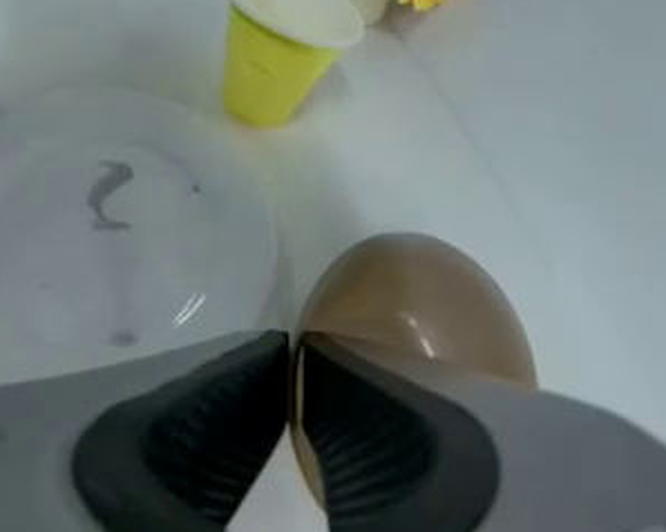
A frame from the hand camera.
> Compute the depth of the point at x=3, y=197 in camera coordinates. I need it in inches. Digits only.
4.1
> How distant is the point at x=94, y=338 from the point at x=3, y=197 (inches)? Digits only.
2.9
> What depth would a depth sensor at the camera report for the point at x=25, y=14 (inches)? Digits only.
5.0
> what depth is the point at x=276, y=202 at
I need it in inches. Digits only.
6.9
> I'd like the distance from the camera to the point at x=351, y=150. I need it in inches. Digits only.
8.5
